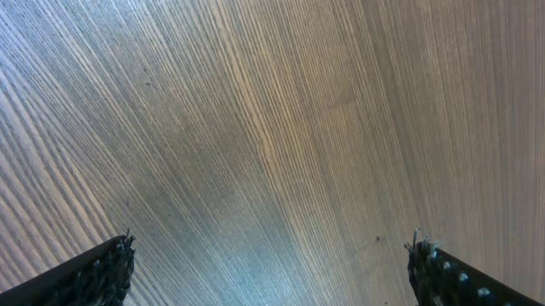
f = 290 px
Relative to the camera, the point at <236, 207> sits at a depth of 249 mm.
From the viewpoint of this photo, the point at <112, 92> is 193 mm away.
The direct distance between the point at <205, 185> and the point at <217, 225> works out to 39 mm.
